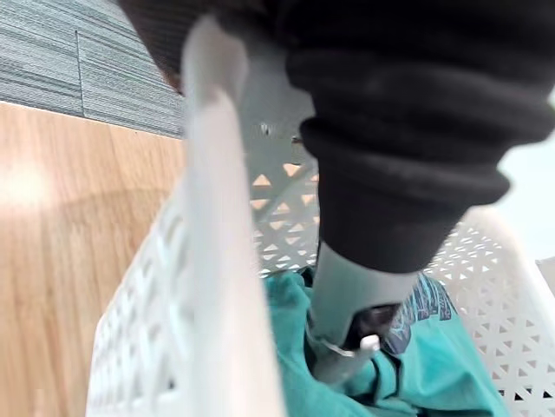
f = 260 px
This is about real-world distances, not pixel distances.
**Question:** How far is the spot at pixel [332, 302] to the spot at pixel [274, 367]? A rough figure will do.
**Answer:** 1 in.

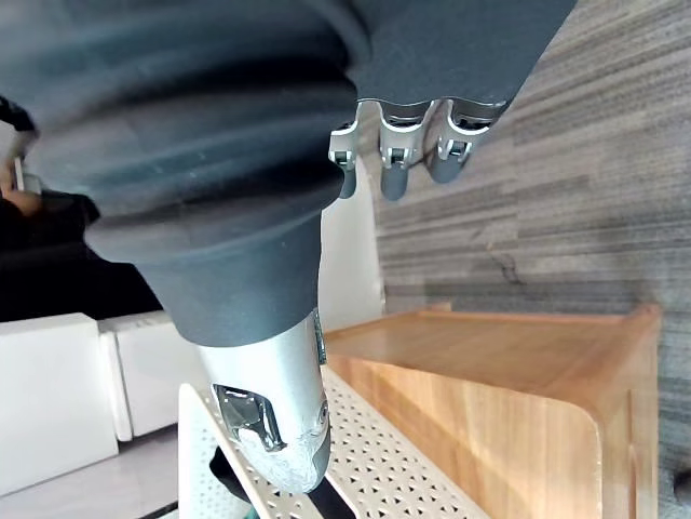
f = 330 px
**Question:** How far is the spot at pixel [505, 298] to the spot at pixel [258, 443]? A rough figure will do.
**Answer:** 26 in.

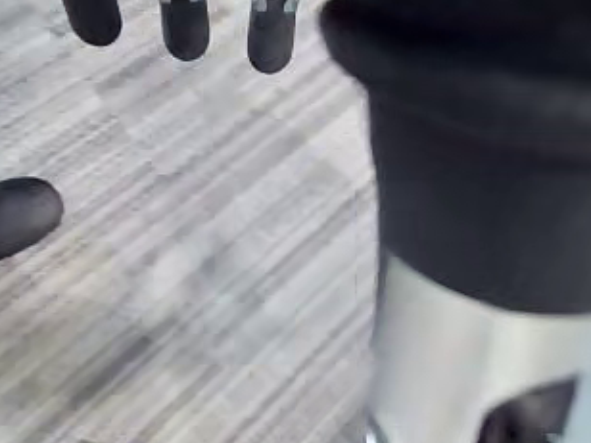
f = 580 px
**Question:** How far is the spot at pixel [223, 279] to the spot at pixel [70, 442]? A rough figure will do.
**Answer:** 8 in.

